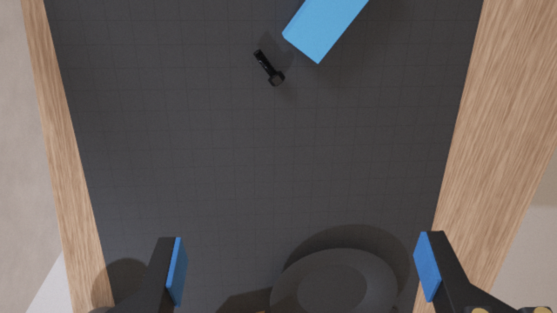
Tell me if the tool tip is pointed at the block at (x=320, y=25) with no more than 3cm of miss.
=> no
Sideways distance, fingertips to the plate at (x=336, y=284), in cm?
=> right 6cm
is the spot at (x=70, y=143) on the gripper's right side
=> no
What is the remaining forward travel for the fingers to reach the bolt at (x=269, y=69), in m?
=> approximately 0.24m
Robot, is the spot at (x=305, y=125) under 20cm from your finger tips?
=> no
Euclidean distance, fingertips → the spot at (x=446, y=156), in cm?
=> approximately 34cm
